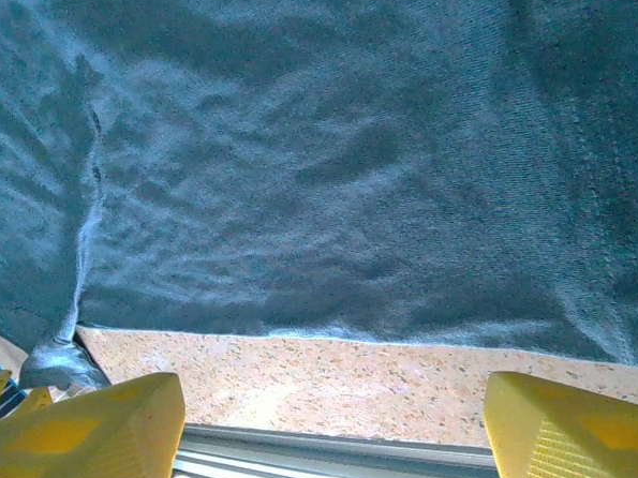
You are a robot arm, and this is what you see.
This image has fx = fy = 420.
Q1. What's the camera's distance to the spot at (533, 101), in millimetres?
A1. Maybe 100 mm.

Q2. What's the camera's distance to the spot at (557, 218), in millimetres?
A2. Its depth is about 113 mm.

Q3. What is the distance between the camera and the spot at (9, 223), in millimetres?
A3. The depth is 305 mm.

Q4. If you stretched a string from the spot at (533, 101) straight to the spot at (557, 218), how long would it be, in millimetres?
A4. Looks like 33 mm.

